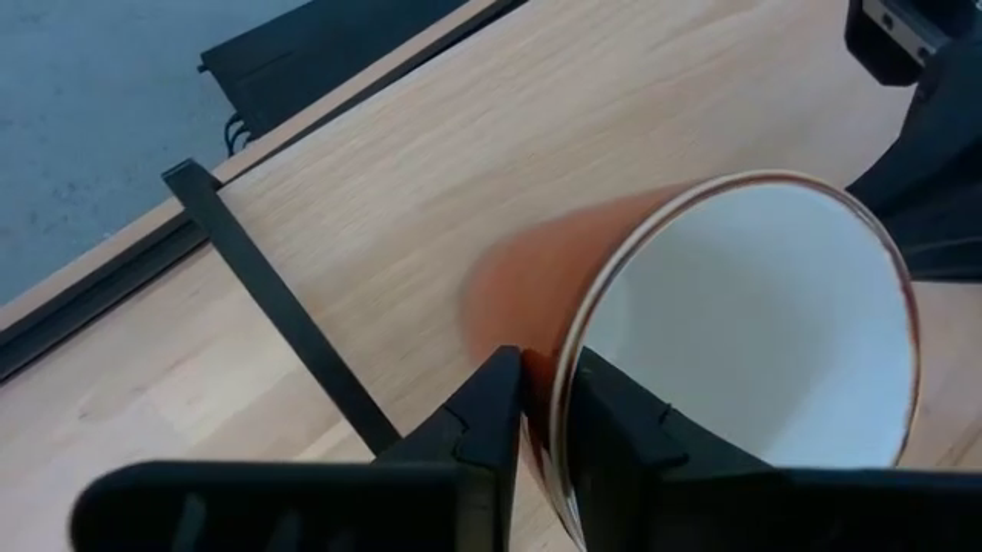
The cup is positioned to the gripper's right.
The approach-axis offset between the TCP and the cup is 9 millimetres.
